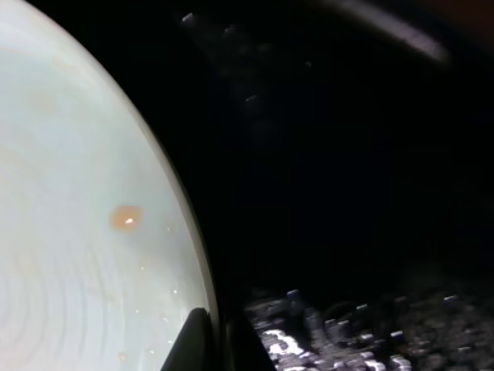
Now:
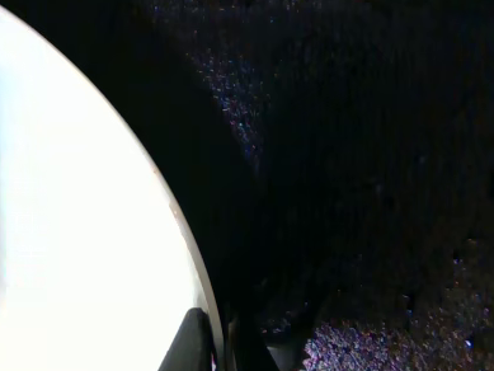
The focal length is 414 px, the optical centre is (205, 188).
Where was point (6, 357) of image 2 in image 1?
out of view
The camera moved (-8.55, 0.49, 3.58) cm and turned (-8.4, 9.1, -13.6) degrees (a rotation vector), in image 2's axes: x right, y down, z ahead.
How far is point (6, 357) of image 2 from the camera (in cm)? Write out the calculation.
Same point in image 1: out of view, so can't triangulate
Estimated depth: about 11.6 cm
